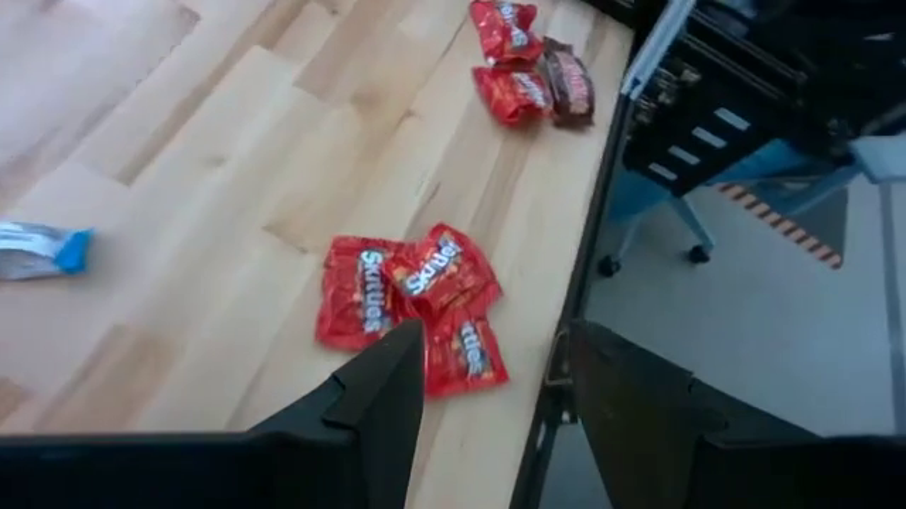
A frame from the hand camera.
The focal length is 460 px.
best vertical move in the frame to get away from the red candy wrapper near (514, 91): down
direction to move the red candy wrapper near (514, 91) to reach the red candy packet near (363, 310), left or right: left
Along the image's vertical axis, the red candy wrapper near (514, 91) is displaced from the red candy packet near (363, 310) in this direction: up.
